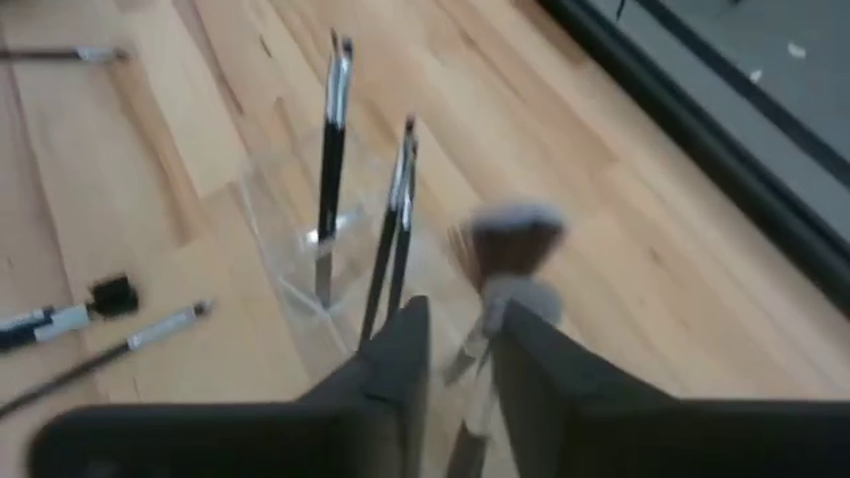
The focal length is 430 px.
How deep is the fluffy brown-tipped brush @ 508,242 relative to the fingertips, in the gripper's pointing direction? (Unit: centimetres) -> Around 2.5 cm.
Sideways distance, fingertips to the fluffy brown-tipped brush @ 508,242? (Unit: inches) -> Right: 0.6 in.
